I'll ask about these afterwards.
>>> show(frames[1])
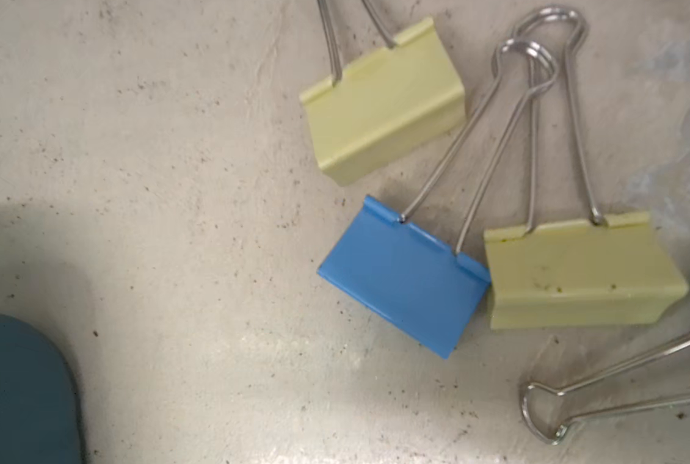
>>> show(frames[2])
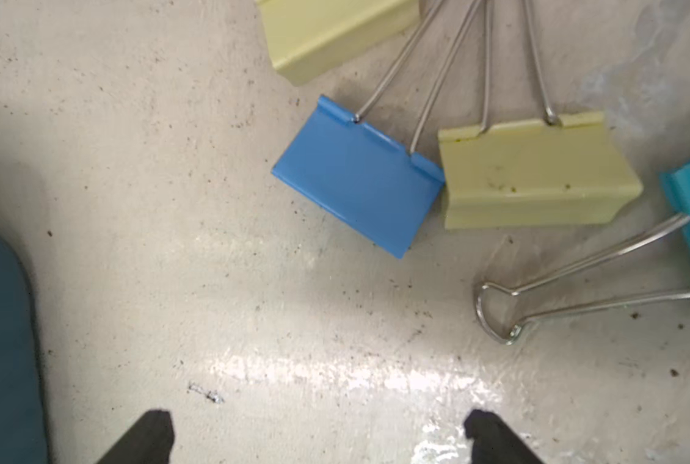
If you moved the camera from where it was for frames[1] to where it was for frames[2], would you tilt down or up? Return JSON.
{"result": "down"}
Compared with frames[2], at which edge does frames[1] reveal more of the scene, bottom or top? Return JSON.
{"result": "top"}
